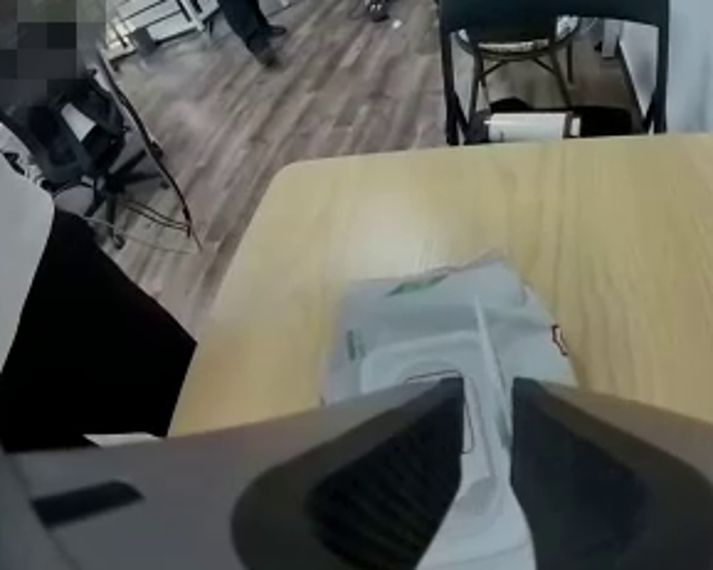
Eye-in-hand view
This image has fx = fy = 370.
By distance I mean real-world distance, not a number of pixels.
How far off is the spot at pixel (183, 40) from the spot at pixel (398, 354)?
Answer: 481.5 cm
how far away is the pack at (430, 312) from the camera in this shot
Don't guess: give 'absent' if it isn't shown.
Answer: 19.3 cm
